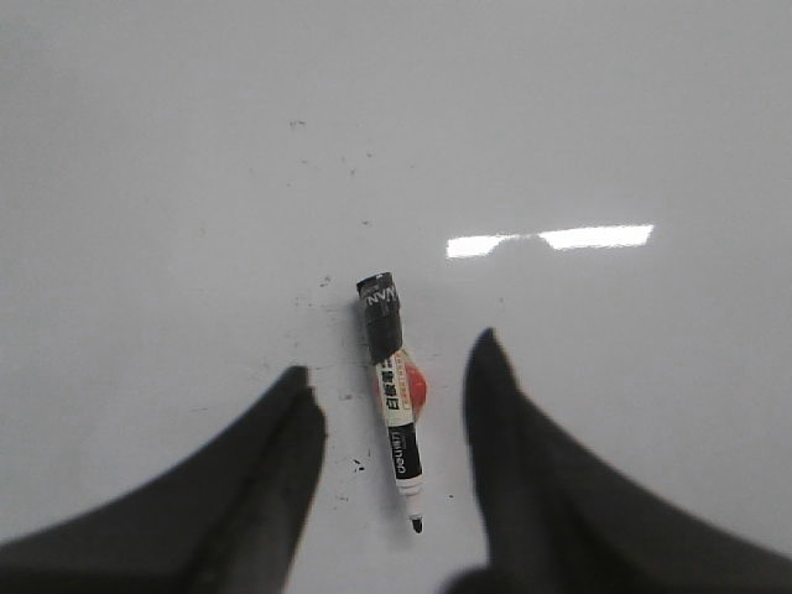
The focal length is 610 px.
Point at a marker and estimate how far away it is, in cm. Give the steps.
Pixel: (400, 380)
Opposite edges: (378, 273), (421, 488)
Span in pixels = sqrt((421 - 378)^2 + (488 - 273)^2) = 219 px
True span ≈ 11.7 cm
Depth = focal length * true span / span in pixels = 610 * 11.7 / 219 = 32.6 cm
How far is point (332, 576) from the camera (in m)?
0.349
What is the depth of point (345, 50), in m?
0.351
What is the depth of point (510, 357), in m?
0.347
